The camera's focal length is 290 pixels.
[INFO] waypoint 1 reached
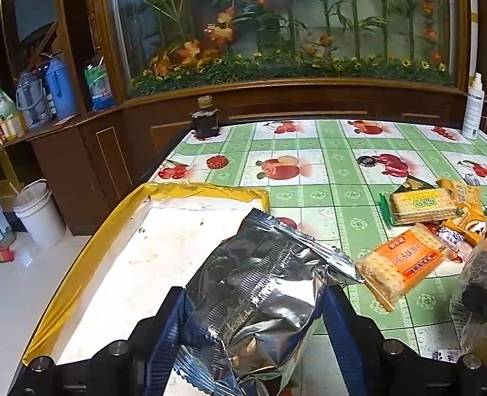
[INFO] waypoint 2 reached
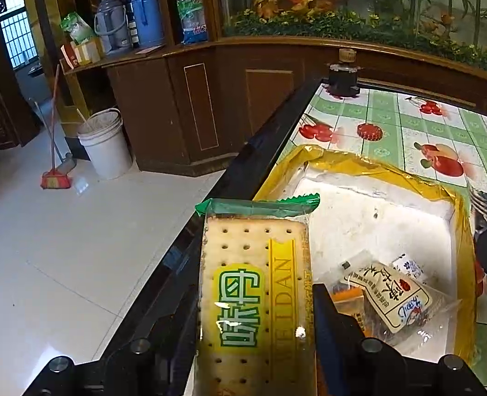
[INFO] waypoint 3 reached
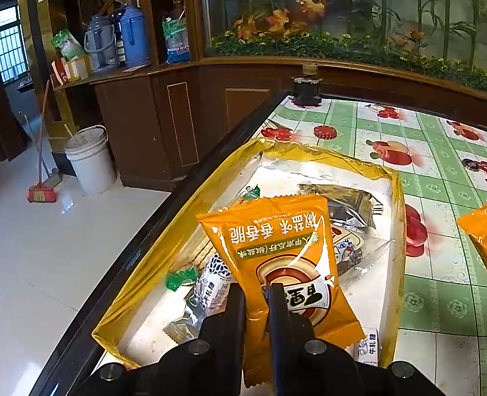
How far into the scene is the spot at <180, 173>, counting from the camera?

63.6 inches.

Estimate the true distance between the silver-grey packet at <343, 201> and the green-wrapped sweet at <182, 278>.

6.4 inches.

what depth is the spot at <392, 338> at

6.0 inches.

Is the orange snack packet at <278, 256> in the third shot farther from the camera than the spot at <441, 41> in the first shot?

No.

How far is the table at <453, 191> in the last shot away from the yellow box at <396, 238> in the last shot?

7.1 inches.

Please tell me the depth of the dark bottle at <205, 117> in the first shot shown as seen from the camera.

24.7 inches.

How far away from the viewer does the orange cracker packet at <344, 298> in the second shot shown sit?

6.6 inches.

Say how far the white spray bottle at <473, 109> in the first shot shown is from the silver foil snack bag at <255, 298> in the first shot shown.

28.5 inches.

